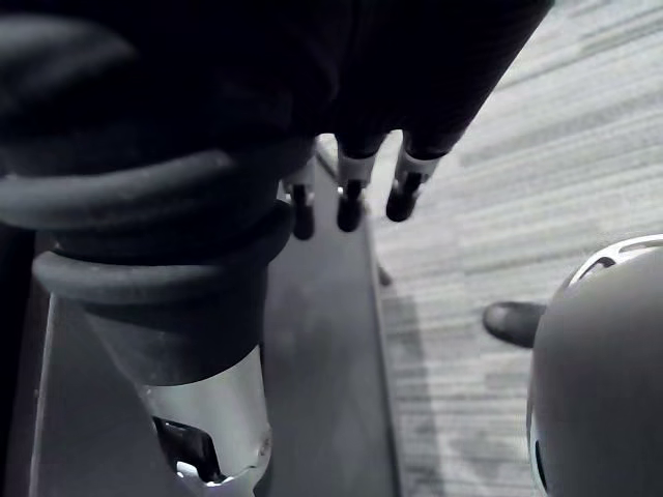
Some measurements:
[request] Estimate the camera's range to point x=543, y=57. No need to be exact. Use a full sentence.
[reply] The estimated depth of point x=543, y=57 from the camera is 60cm.
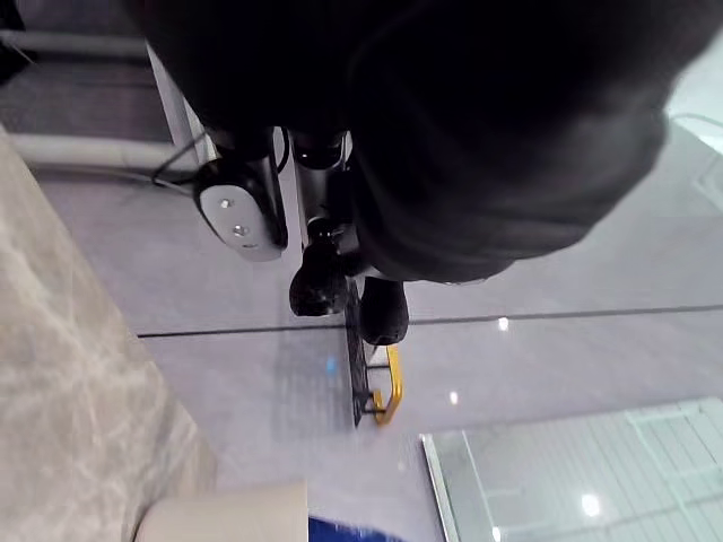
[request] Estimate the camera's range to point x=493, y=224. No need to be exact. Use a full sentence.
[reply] The estimated depth of point x=493, y=224 from the camera is 6cm.
